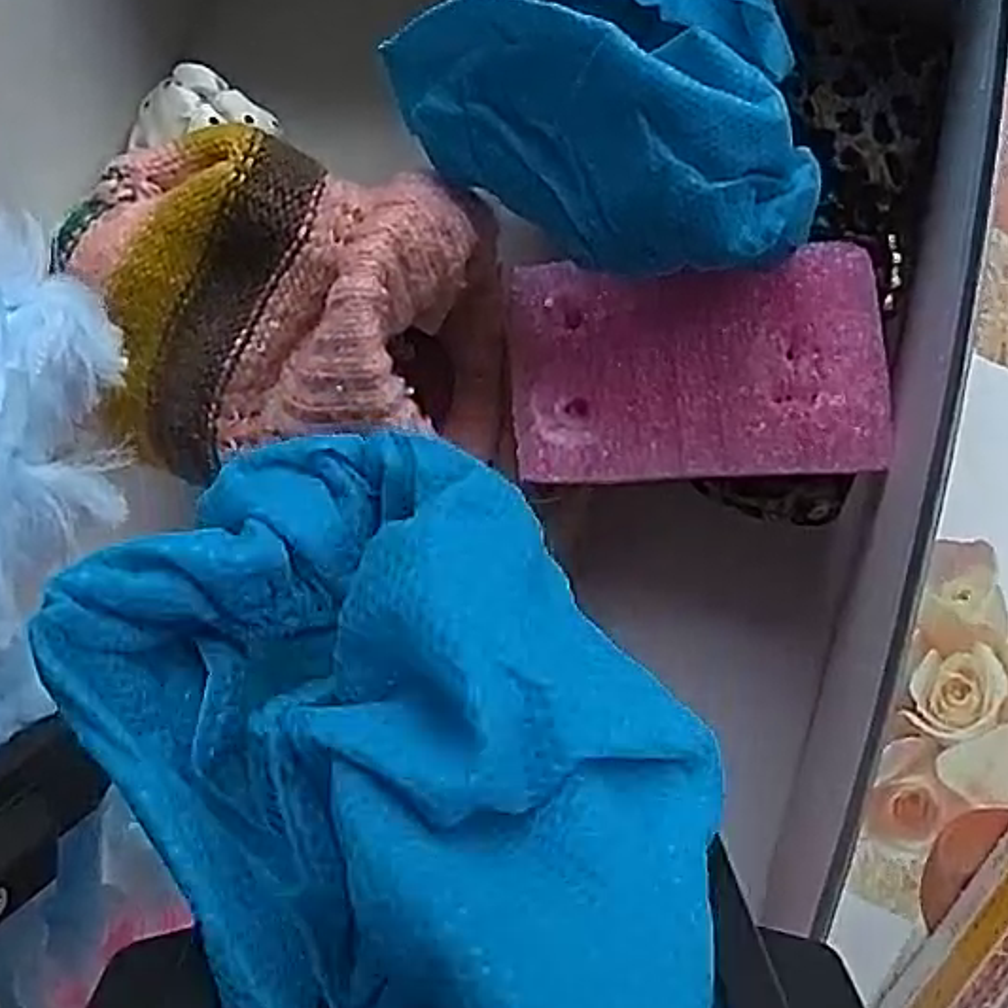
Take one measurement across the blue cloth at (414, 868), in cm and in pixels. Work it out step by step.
Actual span ≈ 4.1 cm
Edge pixels: (195, 915), (719, 804)
Span in the image = √((719 − 195)² + (915 − 804)²) = 536 px
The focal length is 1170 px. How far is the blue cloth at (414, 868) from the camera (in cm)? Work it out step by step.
Distance = focal length × actual span / span in the image = 1170 × 4.1 / 536 = 8.9 cm
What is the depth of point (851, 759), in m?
0.17
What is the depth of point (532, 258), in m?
0.27
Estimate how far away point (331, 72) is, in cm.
28.7
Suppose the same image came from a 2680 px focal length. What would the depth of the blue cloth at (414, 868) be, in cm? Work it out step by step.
Distance = focal length × actual span / span in the image = 2680 × 4.1 / 536 = 20.5 cm
